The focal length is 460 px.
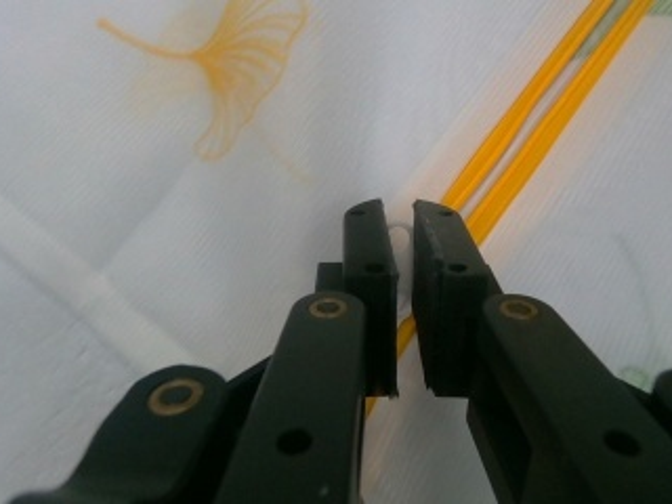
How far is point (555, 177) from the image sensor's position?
4.56 inches

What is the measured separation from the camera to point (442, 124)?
121mm

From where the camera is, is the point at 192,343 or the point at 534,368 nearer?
the point at 534,368

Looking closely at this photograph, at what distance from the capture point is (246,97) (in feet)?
0.410

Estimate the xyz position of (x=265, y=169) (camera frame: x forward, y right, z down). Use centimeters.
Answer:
(12.1, -1.8, -2.2)

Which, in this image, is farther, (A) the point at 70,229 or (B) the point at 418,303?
(A) the point at 70,229

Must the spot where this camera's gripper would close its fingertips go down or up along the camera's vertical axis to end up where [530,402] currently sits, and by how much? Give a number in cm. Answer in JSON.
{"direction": "down", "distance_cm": 1.7}

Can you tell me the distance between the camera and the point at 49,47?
13.2cm

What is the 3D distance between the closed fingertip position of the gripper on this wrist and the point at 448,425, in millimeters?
40

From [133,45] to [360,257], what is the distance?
0.314 feet

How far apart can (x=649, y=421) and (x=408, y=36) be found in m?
0.111

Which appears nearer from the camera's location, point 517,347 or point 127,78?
point 517,347

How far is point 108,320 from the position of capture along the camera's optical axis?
117mm

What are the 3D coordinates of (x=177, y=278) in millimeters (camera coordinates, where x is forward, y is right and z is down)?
(118, -40, 7)

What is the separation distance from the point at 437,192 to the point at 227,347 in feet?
0.216

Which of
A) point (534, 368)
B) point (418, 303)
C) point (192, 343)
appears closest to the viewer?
point (534, 368)

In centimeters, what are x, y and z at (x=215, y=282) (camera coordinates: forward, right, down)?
(11.7, -3.0, 0.8)

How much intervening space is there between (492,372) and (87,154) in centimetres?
11.6

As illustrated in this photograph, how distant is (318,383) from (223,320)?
0.060 meters

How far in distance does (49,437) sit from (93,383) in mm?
16

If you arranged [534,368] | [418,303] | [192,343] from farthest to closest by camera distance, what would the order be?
[192,343]
[418,303]
[534,368]

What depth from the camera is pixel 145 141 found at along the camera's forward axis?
0.410 ft

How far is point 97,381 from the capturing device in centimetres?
11.5

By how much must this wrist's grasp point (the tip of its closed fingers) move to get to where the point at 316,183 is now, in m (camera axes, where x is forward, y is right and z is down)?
(0.009, -0.023, -0.020)

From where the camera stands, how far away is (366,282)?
0.264 feet

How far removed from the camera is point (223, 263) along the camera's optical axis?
0.118 metres

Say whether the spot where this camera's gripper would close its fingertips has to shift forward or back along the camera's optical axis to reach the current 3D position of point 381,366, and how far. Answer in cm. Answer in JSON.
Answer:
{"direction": "back", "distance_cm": 2.7}
